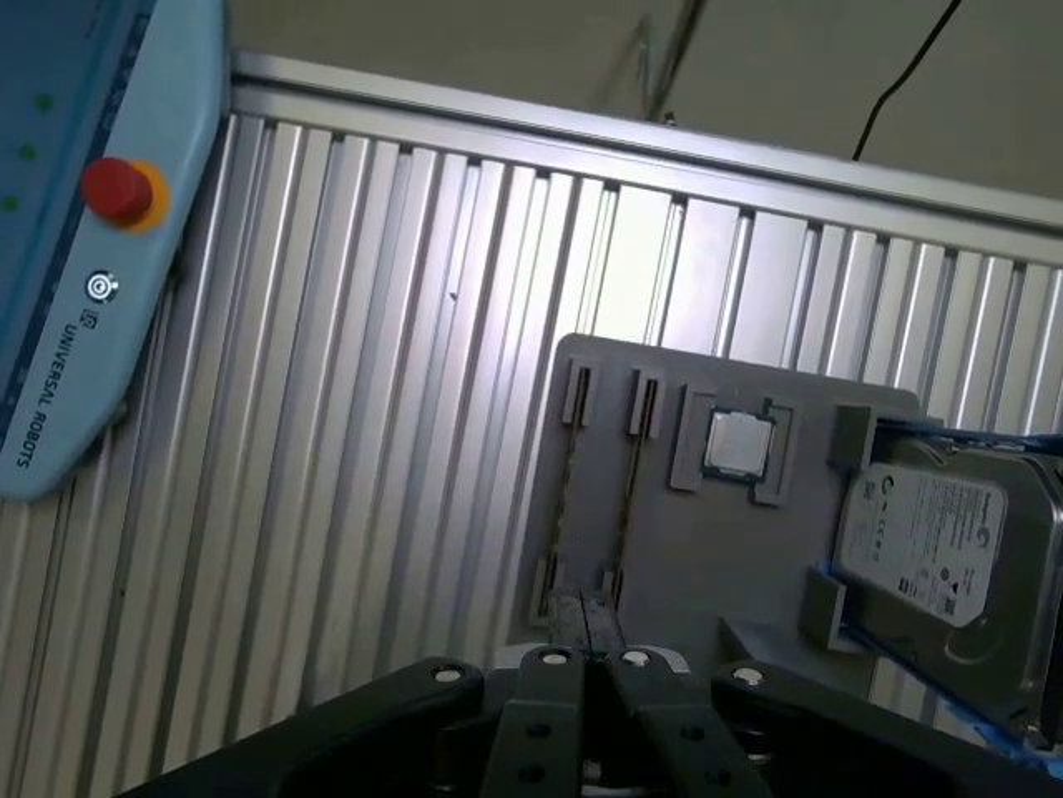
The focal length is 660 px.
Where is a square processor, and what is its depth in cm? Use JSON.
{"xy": [738, 446], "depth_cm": 35.5}
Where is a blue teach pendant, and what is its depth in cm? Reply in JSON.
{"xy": [85, 248], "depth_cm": 33.5}
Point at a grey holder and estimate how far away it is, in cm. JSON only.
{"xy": [665, 549], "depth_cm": 36.8}
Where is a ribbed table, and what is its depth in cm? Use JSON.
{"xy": [364, 416], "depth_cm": 37.5}
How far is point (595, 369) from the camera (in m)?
0.343
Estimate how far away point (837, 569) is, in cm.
35.4
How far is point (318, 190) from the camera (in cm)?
37.3
